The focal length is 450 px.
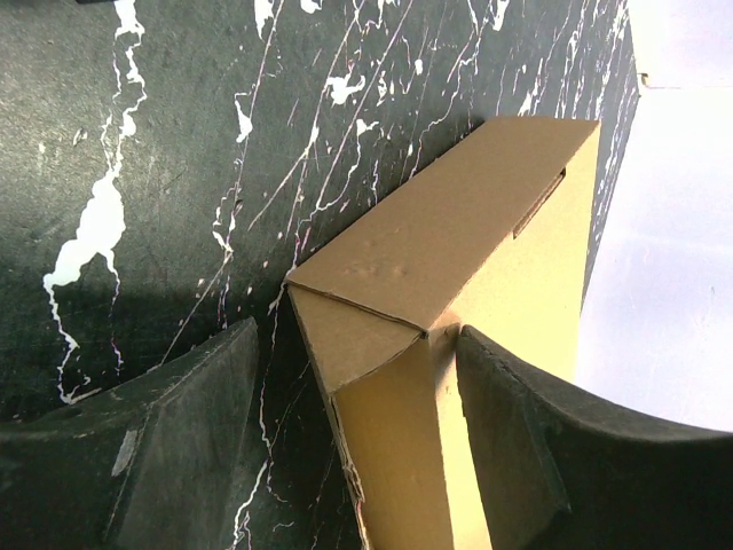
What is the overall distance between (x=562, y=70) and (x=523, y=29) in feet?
0.332

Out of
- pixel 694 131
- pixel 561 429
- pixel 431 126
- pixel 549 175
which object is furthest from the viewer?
pixel 694 131

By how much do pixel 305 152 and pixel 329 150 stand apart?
13mm

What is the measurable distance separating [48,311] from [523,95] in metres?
0.307

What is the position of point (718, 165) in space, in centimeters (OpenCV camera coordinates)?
(53.3, -16.6, 65.5)

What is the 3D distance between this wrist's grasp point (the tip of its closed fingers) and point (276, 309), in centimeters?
3.2

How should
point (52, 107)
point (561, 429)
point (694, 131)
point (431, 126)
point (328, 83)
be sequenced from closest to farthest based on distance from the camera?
point (561, 429) → point (52, 107) → point (328, 83) → point (431, 126) → point (694, 131)

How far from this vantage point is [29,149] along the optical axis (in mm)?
94

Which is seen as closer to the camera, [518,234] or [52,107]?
[52,107]

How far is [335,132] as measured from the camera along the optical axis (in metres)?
0.166

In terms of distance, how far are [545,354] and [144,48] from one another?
228mm

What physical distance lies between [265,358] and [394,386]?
0.169ft

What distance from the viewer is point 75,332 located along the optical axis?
10.9 cm

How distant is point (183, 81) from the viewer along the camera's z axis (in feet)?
0.384

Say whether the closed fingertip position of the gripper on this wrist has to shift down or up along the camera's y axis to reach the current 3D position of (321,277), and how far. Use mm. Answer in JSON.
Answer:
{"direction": "up", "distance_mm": 19}

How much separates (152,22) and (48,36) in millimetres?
24

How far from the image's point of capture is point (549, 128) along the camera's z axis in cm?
22.9

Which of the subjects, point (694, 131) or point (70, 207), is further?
point (694, 131)

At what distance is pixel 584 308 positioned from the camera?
0.730 m

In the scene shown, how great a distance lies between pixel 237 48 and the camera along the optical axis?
127 mm

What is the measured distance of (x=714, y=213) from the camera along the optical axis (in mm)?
650

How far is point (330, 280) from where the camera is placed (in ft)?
0.503

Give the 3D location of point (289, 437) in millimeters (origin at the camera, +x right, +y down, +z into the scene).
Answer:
(-28, 66, 185)

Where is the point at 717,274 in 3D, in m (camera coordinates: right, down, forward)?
(0.520, -0.005, 0.640)

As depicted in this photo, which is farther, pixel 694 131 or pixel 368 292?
pixel 694 131

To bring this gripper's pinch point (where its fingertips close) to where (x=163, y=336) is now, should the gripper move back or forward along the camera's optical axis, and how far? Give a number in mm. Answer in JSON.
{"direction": "back", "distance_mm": 21}

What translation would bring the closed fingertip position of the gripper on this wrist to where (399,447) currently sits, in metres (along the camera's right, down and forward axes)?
(0.016, 0.038, 0.002)
